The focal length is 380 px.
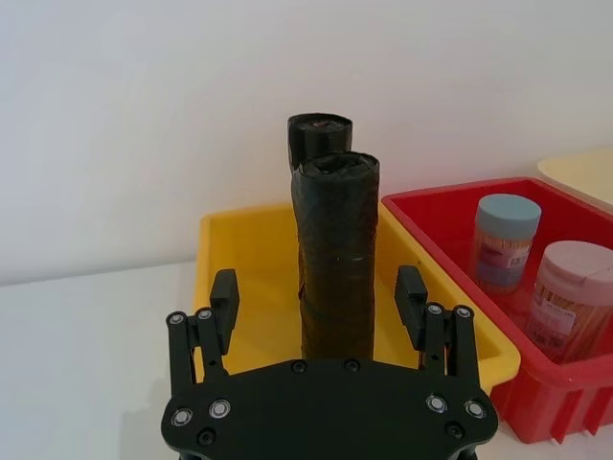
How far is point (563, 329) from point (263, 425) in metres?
0.247

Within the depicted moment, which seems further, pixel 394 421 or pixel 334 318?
pixel 334 318

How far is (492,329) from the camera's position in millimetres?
213

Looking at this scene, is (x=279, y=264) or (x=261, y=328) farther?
(x=279, y=264)

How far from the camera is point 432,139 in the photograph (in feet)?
1.367

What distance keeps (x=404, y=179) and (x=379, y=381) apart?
345 mm

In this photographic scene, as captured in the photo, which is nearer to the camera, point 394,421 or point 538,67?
point 394,421

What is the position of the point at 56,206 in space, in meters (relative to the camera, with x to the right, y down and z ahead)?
(-0.236, -0.023, 0.355)

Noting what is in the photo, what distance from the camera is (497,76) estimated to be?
402 mm

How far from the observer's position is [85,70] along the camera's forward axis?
30.5 centimetres

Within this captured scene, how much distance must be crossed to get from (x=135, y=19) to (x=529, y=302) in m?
0.402

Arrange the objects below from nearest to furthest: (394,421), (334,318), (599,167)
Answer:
(394,421) < (334,318) < (599,167)

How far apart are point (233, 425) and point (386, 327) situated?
24.2 centimetres

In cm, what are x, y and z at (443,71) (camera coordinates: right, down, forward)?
(14.2, -16.3, 38.4)

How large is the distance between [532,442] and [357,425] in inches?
7.30

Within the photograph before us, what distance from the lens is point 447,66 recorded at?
15.04 inches

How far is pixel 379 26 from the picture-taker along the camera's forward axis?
0.346m

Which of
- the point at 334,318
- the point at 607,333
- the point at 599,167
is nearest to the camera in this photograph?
the point at 334,318

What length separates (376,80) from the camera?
370 mm

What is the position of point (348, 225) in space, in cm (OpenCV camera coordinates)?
(2.2, -0.3, 19.8)

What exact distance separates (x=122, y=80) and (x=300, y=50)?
15.6 centimetres

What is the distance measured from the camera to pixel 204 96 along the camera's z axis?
0.337 m

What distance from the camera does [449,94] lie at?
1.304 ft
